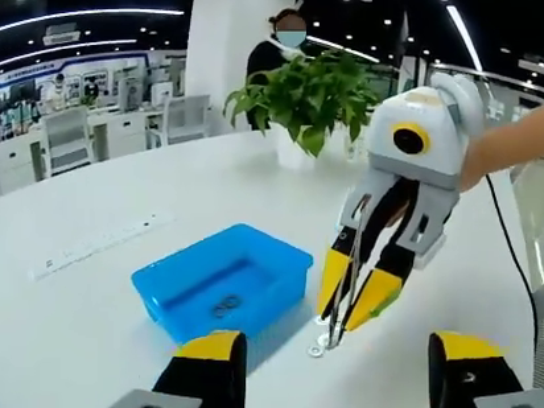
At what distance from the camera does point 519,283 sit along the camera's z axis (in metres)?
0.29

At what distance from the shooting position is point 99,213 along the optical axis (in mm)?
503

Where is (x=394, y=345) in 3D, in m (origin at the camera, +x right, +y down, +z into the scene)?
(0.116, 0.144, 0.235)

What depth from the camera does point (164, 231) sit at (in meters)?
0.45

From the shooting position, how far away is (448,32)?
11.844 feet

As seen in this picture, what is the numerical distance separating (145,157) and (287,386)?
89.2 cm

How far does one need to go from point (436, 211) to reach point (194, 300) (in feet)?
0.87

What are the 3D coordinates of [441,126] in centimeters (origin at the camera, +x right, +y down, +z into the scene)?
(10.8, -5.3, 15.3)

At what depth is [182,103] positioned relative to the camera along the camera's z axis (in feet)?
8.07

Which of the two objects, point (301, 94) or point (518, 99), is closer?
point (301, 94)

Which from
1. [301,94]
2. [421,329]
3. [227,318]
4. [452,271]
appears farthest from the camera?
[301,94]

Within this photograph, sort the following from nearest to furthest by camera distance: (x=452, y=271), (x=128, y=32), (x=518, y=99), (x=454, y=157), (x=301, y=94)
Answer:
(x=454, y=157), (x=452, y=271), (x=301, y=94), (x=518, y=99), (x=128, y=32)

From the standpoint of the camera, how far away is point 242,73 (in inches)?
123.20

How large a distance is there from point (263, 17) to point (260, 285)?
3.65 metres

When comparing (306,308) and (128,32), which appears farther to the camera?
(128,32)

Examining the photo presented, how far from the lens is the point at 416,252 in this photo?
0.554 ft

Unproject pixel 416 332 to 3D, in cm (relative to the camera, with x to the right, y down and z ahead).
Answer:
(14.8, 13.9, 24.6)

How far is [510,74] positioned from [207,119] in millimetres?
5660

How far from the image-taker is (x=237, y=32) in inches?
113.23

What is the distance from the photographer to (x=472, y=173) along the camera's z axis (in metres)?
0.21

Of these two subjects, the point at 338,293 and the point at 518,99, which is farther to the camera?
the point at 518,99

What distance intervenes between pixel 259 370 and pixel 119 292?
0.676 feet

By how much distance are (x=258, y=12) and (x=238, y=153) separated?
9.813ft
